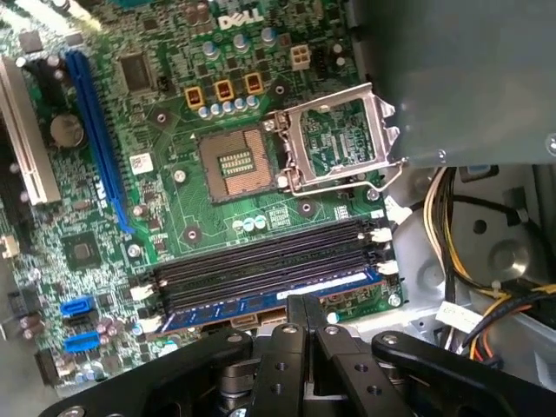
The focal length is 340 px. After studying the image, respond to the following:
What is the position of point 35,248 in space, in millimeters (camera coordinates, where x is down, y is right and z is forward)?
(23, -157, 219)

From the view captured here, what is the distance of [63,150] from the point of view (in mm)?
213

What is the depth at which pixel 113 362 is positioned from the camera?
227 mm

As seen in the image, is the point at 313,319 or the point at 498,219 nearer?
the point at 313,319

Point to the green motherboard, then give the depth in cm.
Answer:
(175, 200), 21.8 cm

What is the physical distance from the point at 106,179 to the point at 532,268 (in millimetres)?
290

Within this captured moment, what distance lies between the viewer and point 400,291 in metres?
0.229

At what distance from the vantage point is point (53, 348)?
0.742 feet

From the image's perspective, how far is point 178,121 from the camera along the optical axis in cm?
21.3

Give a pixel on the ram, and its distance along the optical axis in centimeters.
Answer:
(244, 306), 20.6 centimeters

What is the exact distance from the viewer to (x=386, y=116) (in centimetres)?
19.0

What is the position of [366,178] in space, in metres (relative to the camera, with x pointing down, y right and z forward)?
(-0.022, 0.055, 0.216)

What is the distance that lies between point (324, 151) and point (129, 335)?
0.177 m

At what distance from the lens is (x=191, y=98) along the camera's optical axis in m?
0.206

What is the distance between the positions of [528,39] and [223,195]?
0.165 metres

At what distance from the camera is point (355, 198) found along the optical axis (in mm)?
220

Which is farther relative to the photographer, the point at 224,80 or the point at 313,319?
the point at 224,80

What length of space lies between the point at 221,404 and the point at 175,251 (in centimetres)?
13.1

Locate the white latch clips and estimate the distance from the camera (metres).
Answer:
(387, 268), 0.207 metres

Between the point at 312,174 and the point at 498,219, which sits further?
the point at 498,219

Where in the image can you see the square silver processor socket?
(235, 164)
